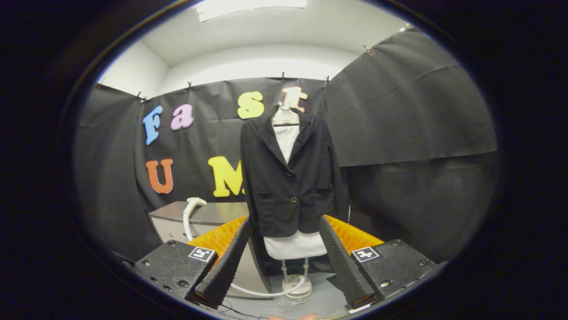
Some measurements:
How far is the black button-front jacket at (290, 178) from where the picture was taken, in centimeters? 57.1 cm
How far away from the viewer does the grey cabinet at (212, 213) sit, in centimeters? 55.0 cm
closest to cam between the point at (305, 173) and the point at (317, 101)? the point at (305, 173)
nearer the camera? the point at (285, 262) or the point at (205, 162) the point at (285, 262)
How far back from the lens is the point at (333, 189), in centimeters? 58.3 cm
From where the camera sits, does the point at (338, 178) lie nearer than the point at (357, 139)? yes
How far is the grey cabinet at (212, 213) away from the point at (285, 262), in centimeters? 55.1 cm
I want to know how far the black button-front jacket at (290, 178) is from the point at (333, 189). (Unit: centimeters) 19.2 cm
